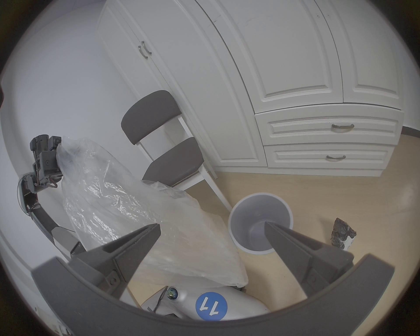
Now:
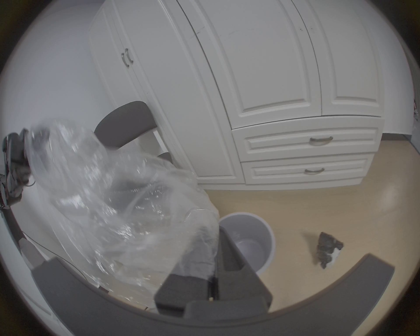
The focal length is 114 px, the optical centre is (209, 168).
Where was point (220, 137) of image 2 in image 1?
[244, 121]
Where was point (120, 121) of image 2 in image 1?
[146, 111]
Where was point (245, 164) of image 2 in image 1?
[267, 148]
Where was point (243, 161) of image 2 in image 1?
[265, 144]
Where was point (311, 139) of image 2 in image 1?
[333, 125]
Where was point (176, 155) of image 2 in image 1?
[201, 139]
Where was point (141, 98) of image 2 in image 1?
[164, 87]
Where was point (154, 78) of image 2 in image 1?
[175, 67]
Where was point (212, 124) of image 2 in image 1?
[236, 109]
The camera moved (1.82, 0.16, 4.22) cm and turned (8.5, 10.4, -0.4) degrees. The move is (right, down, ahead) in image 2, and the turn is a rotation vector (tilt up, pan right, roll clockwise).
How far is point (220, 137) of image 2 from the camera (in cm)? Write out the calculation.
In image 1: (244, 121)
Lens distortion: small
With the camera's turn undone = (244, 121) rotated by (-8.5, -10.4, 0.4) degrees = (221, 141)
Disparity in y = 141 - 137 = 4 px, too small to triangulate
Estimated depth: about 55.8 cm
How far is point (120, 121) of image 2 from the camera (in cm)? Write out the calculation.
In image 1: (146, 111)
Lens distortion: too large to triangulate
Estimated depth: about 50.7 cm
